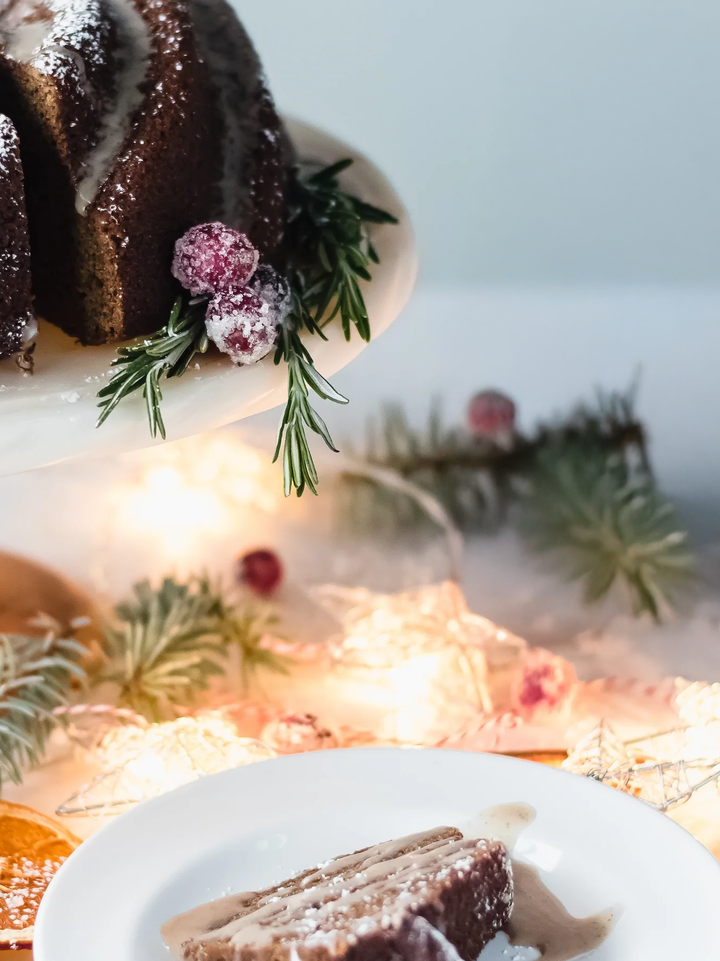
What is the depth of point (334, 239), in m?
0.745
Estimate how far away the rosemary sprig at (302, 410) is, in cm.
68.6
